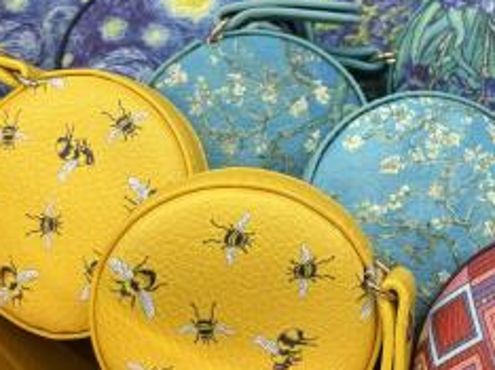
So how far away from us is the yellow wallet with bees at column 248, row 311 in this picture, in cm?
50.6 centimetres from the camera.
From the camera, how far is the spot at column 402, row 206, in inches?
It's roughly 22.0 inches from the lens.
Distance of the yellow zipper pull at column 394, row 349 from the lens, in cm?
Roughly 51.2 centimetres from the viewpoint.
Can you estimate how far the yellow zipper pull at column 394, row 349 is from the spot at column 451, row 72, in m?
The distance is about 0.138 metres.
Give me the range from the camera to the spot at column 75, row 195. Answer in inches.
Maybe 21.2 inches.
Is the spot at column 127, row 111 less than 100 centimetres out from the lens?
yep
